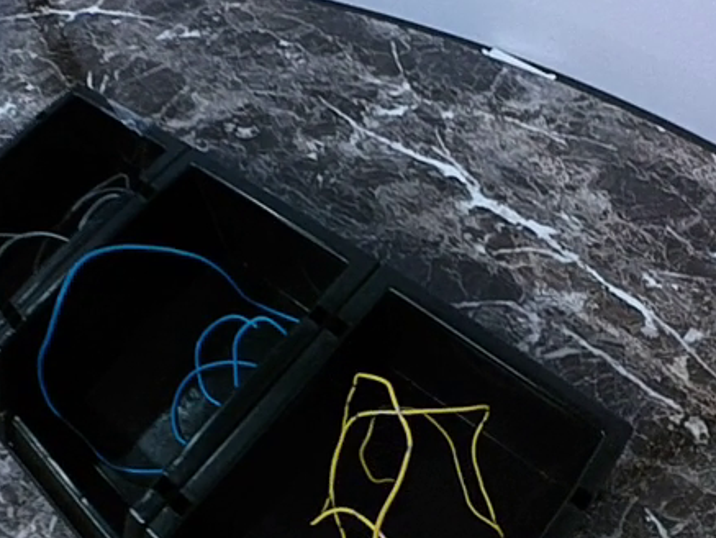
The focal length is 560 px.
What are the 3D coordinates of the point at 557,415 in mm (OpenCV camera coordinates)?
(77, 55, 200)

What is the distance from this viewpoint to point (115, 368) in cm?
29.1

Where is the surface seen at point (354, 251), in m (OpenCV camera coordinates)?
(-0.001, -0.007, 0.234)

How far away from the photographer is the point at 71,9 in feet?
1.747

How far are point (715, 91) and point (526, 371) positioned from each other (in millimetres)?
315

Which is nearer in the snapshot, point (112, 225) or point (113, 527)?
point (113, 527)

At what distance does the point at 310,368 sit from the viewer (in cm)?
20.7

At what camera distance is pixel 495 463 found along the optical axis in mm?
254

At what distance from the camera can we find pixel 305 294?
0.908 ft

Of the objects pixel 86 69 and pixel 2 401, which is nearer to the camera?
pixel 2 401

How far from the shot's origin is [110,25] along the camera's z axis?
497 millimetres

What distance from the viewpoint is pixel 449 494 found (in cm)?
24.8

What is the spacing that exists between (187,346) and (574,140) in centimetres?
29.0

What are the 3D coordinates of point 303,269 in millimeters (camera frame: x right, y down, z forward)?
(-25, 0, 261)

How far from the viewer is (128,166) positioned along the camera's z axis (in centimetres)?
33.0

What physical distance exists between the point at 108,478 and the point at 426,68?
358 mm

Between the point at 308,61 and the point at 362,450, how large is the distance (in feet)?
1.010

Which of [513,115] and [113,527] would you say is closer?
[113,527]

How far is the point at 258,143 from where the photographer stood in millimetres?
382

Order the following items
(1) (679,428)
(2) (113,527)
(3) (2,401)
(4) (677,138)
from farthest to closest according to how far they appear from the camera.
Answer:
(4) (677,138), (1) (679,428), (3) (2,401), (2) (113,527)

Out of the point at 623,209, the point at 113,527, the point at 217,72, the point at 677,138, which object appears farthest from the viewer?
the point at 217,72

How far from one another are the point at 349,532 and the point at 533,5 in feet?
1.301

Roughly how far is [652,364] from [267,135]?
0.290 metres
